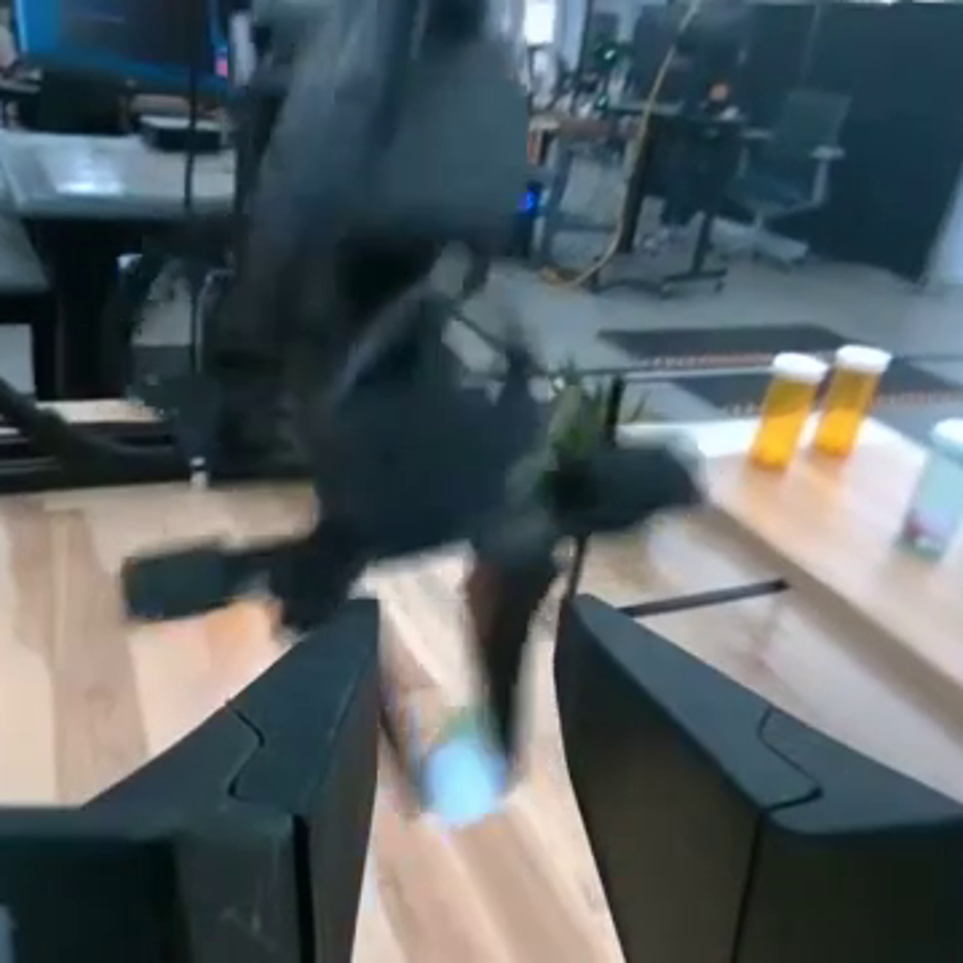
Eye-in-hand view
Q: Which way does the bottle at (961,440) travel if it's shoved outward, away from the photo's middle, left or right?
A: right
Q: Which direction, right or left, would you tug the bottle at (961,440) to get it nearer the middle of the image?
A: left
